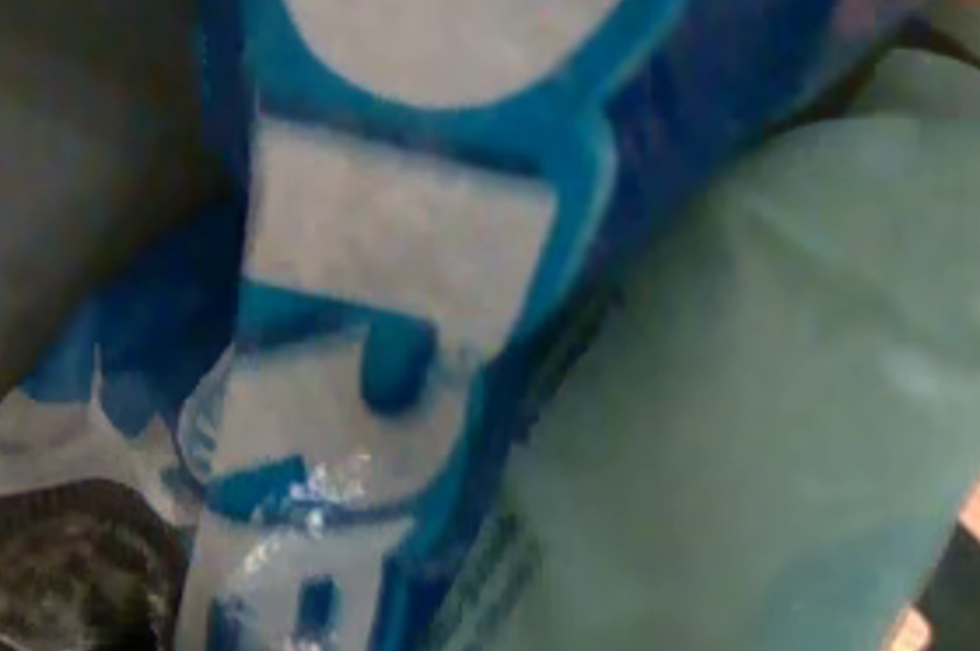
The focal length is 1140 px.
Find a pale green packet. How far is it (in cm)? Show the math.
Position in the image: (750, 460)
Edge pixels: (560, 389), (917, 583)
Size in the image = sqrt((917 - 560)^2 + (583 - 389)^2) = 406 px
Actual size ≈ 2.4 cm
Distance = focal length * actual size / size in the image = 1140 * 2.4 / 406 = 6.7 cm
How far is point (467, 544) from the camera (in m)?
0.070
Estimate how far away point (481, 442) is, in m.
0.068
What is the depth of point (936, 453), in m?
0.065
